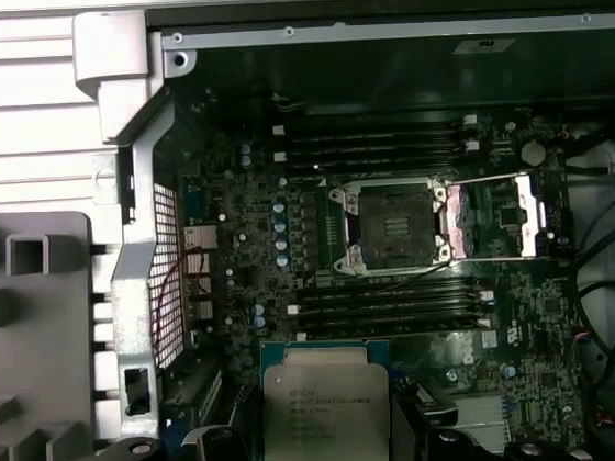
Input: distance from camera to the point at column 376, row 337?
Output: The point at column 376, row 337 is at a depth of 0.339 m.
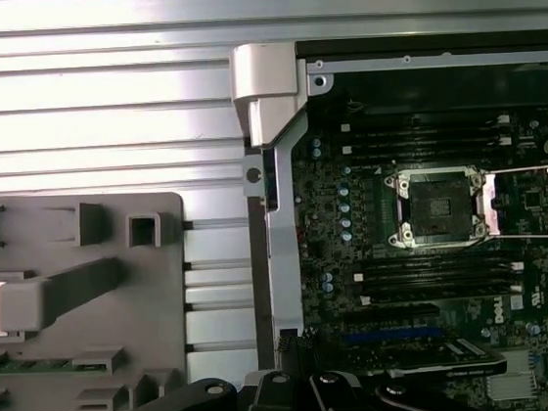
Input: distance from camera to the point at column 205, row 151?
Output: The point at column 205, row 151 is at a depth of 0.383 m.
